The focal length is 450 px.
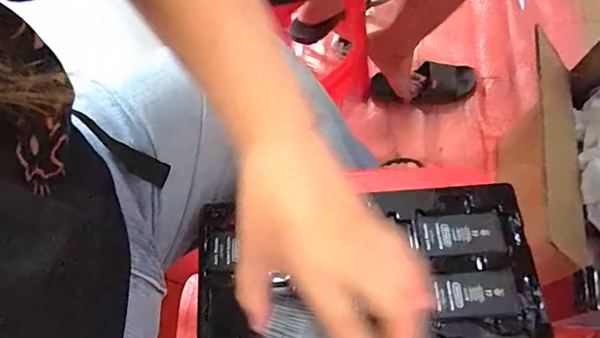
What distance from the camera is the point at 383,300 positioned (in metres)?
0.23

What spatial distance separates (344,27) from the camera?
1041 mm

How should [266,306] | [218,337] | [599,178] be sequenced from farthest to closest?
[599,178]
[218,337]
[266,306]

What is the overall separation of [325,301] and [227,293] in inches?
8.95

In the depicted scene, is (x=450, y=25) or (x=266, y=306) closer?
(x=266, y=306)

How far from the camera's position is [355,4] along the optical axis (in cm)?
96.0

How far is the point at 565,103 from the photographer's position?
2.472 feet

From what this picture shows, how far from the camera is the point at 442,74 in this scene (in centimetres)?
113.4

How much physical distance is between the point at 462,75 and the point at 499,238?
2.514ft

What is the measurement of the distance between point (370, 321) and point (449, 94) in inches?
37.39

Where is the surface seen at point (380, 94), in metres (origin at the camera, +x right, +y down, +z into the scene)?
(0.204, -0.188, 1.136)

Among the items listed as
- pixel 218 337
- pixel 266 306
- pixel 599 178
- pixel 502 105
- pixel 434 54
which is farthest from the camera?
pixel 434 54

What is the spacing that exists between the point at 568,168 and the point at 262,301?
2.417 feet

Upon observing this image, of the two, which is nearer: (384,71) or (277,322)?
(277,322)

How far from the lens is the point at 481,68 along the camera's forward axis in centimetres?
110.4

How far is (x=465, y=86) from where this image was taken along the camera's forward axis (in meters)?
1.11

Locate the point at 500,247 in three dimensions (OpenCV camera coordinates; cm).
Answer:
(20.4, 8.0, 44.8)

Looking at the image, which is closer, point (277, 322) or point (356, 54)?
point (277, 322)

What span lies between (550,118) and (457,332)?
1.737 feet

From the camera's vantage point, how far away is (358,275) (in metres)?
0.23

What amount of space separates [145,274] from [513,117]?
35.87 inches

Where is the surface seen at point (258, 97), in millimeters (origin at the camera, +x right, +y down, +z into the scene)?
(-24, -42, 263)

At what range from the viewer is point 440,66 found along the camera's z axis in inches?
44.78
